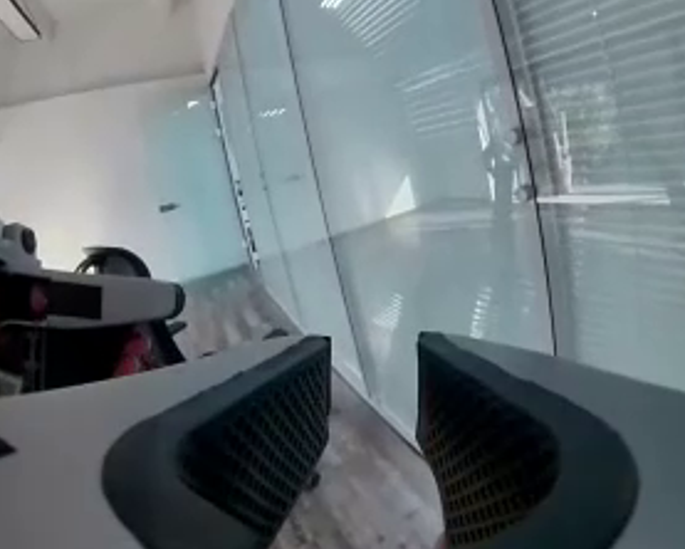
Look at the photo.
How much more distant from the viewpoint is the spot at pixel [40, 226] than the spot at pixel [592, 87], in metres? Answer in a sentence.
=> The gap is 3.31 m.
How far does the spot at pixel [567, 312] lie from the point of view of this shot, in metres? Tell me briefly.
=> Close to 0.69 m.
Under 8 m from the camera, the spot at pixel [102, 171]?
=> Yes
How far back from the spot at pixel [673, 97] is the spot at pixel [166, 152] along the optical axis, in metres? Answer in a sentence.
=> I'd say 3.81 m.
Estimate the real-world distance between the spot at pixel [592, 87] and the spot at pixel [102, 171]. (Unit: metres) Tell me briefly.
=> Straight line: 4.82 m.
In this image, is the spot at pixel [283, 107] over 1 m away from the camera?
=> Yes
